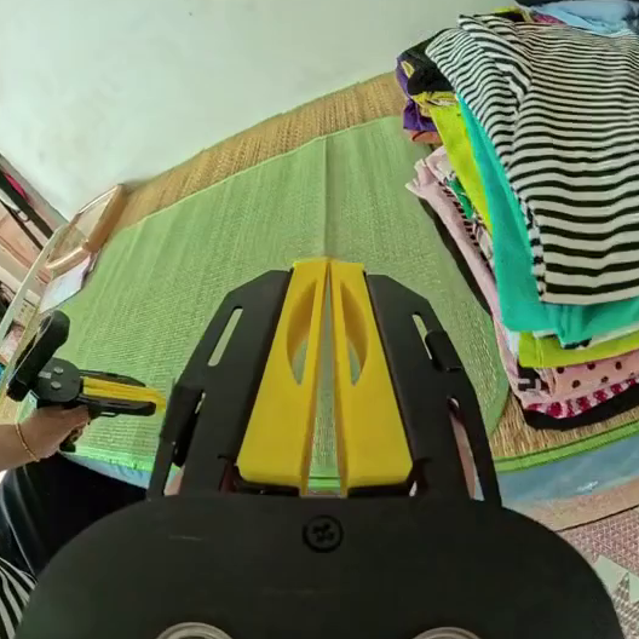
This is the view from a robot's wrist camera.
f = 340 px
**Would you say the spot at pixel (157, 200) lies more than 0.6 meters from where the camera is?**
Yep

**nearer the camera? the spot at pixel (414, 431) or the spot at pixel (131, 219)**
The spot at pixel (414, 431)

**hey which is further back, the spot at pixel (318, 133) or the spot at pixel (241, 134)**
The spot at pixel (241, 134)

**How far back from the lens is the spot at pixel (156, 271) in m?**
0.820 meters

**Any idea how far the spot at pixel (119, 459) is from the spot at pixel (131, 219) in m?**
0.912 meters

